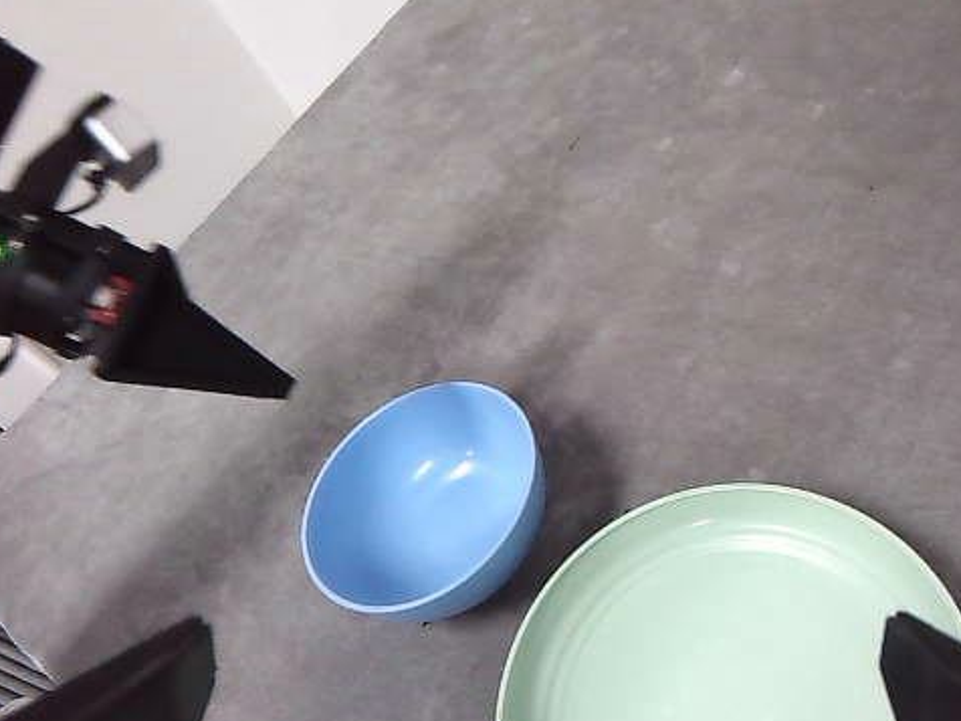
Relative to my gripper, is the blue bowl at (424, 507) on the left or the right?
left

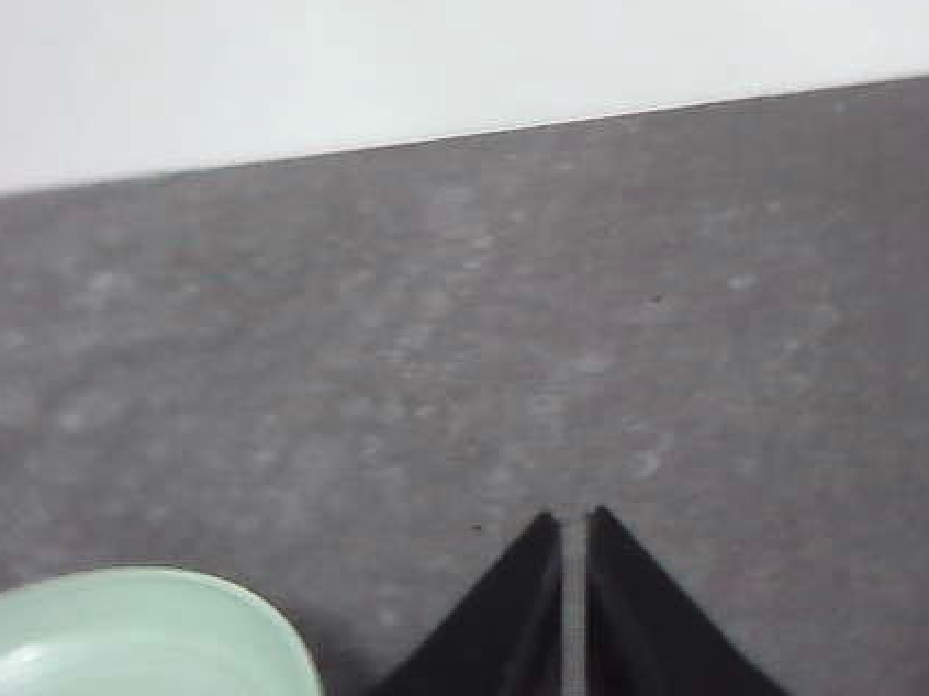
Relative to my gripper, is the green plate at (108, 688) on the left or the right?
left

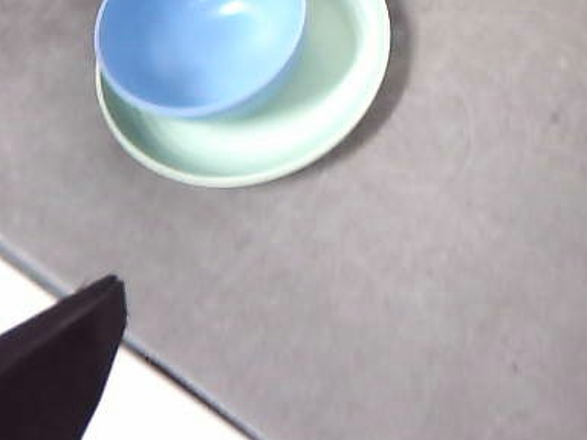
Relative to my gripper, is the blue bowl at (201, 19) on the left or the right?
left

